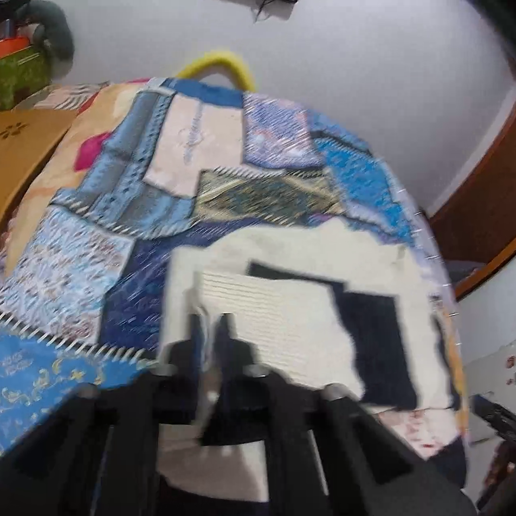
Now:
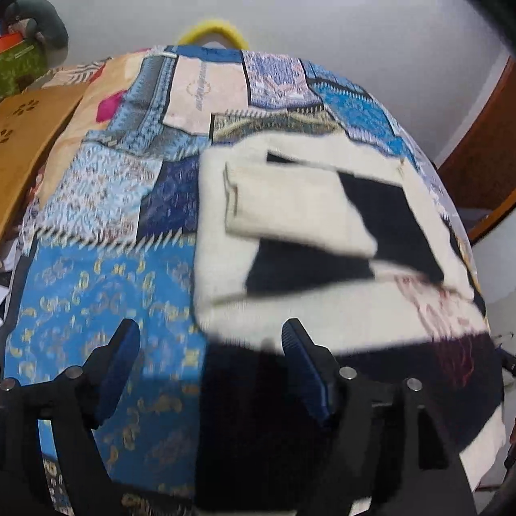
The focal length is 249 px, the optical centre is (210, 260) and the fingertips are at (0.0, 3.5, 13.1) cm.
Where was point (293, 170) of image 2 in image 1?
[278, 287]
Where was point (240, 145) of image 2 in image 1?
[218, 243]
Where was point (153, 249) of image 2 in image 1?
[112, 360]
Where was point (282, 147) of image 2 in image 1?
[268, 250]
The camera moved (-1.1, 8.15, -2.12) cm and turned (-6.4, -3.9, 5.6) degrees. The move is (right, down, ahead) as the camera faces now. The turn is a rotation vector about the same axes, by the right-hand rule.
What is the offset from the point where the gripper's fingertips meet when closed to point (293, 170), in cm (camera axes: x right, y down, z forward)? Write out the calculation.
Match in image 1: (278, 287)
Lens distortion: too large to triangulate
Estimated depth ≈ 21.0 cm
Right of the camera ≈ 7.7 cm
Down from the camera ≈ -8.3 cm
Offset = (right, down, depth) - fingertips = (7.7, -8.3, 21.0) - (0.0, 3.5, 13.1) = (7.7, -11.8, 7.9) cm
Between the fingers? no
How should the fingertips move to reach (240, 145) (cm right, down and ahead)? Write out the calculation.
Match in image 1: (218, 243)
Lens distortion: too large to triangulate
Estimated depth ≈ 23.9 cm
Right of the camera ≈ 3.1 cm
Down from the camera ≈ -12.0 cm
Offset = (right, down, depth) - fingertips = (3.1, -12.0, 23.9) - (0.0, 3.5, 13.1) = (3.1, -15.5, 10.8) cm
Between the fingers? no
